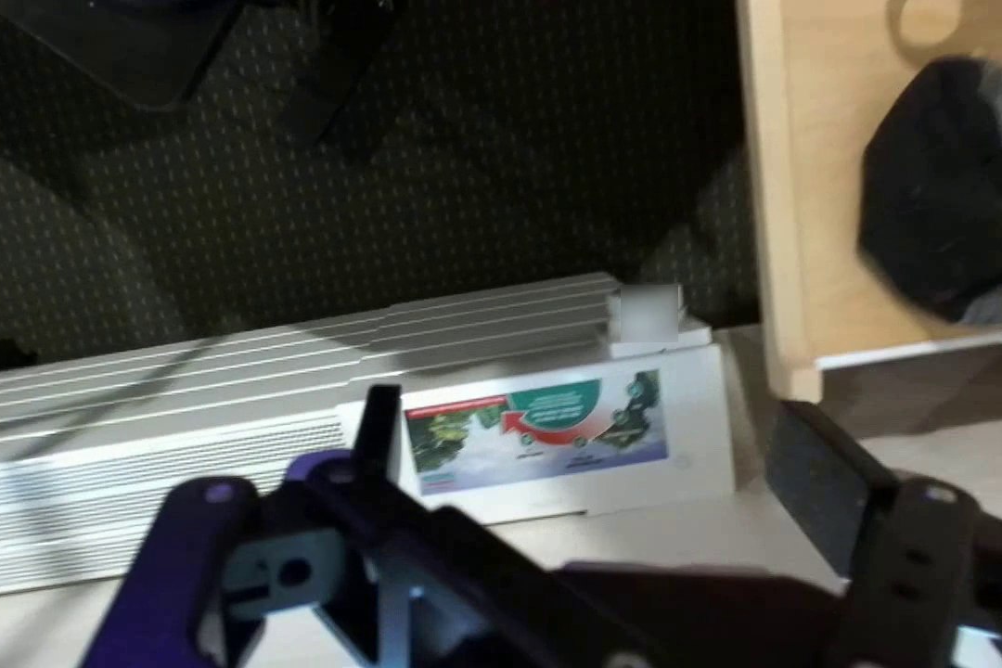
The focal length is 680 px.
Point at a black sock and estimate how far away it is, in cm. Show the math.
Location: (948, 244)
Opposite edges: (956, 58), (956, 322)
Size in the image = 322 − 58 = 264 px
Physical size ≈ 14.5 cm
Distance from the camera = focal length × physical size / size in the image = 680 × 14.5 / 264 = 37.3 cm
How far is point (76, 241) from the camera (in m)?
1.16
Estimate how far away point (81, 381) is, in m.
0.84
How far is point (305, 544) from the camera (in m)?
0.11
